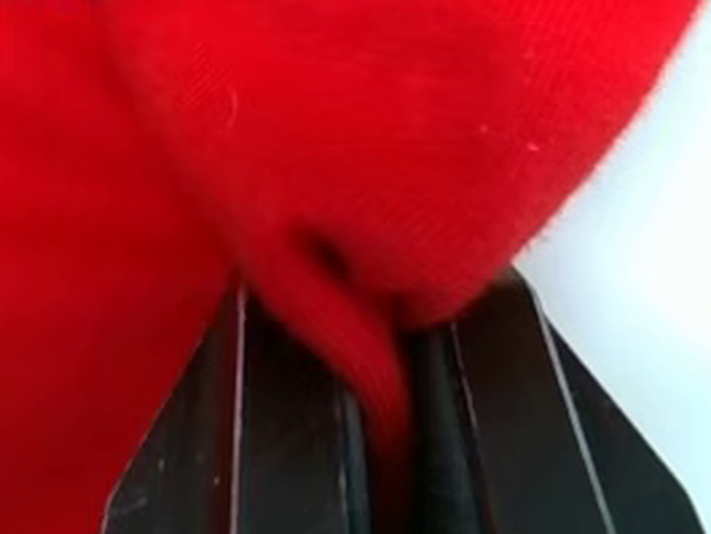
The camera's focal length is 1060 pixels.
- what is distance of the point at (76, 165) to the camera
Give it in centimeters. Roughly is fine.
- 9 centimeters from the camera.
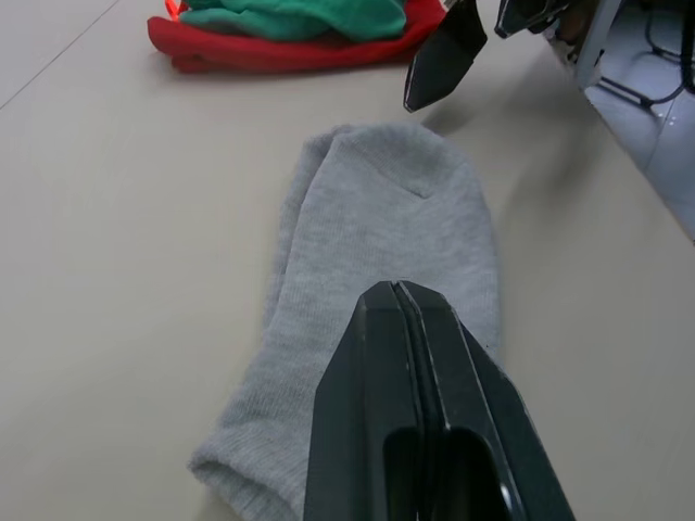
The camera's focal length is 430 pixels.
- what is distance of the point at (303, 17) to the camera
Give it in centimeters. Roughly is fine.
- 30 centimeters from the camera.
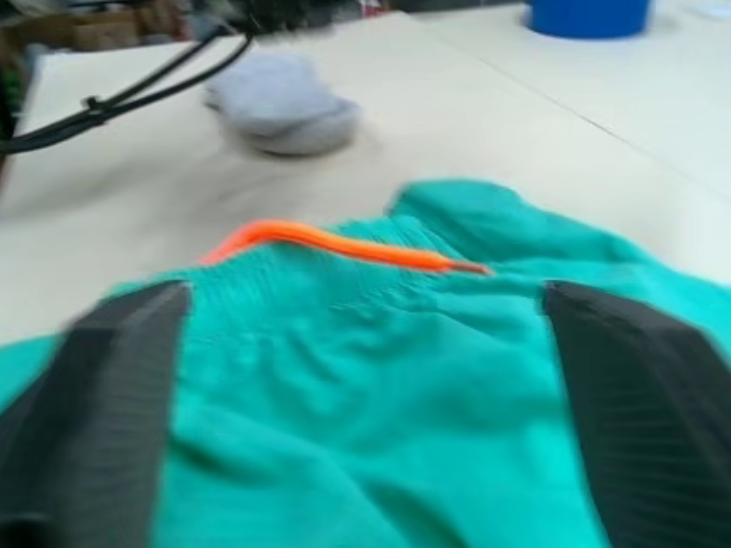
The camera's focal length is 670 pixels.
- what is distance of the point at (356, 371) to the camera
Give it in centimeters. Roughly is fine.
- 22 centimeters from the camera.
